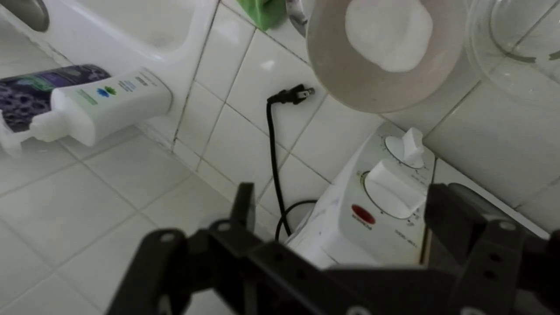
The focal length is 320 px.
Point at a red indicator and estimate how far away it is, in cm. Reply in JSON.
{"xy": [363, 215], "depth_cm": 20.1}
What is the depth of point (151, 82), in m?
0.455
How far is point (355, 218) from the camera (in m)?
0.195
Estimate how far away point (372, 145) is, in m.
0.270
